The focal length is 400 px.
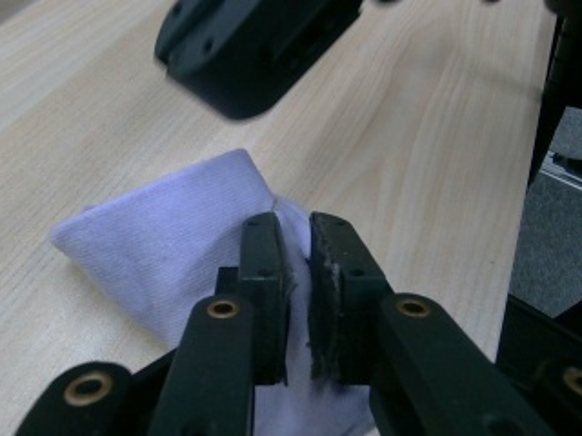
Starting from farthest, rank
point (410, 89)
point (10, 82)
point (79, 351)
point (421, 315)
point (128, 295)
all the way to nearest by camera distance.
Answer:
point (410, 89), point (10, 82), point (79, 351), point (128, 295), point (421, 315)

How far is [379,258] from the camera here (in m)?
0.148

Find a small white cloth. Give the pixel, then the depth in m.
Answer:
(166, 237), 0.085 m

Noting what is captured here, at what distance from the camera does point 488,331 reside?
5.60 inches

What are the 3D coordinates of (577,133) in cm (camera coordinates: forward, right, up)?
(123.0, 84.7, 25.1)

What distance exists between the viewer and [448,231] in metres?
0.161

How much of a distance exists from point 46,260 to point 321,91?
5.29 inches

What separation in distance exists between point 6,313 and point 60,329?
0.017 metres

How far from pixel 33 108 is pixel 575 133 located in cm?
144.9

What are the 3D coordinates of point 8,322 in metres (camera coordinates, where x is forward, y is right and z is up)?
(0.109, -0.083, -0.031)

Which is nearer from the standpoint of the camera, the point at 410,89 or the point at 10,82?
the point at 10,82

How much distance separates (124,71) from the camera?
166mm

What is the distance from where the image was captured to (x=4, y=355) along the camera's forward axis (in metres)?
0.104

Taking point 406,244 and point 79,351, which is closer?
point 79,351

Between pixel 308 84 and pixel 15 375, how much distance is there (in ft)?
0.522

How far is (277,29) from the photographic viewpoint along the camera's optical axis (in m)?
0.077

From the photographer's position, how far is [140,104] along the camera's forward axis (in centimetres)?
15.9

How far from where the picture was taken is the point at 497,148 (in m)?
0.192
